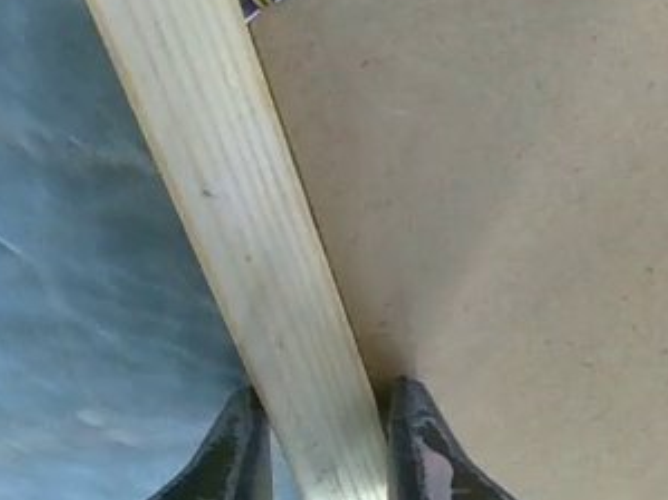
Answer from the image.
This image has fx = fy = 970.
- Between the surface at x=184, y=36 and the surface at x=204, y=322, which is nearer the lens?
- The surface at x=184, y=36.
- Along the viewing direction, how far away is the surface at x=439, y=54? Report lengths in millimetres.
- 132 millimeters.
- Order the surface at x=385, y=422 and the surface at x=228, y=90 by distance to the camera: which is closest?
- The surface at x=228, y=90.
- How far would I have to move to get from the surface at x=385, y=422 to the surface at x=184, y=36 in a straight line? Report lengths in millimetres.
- 75 millimeters.
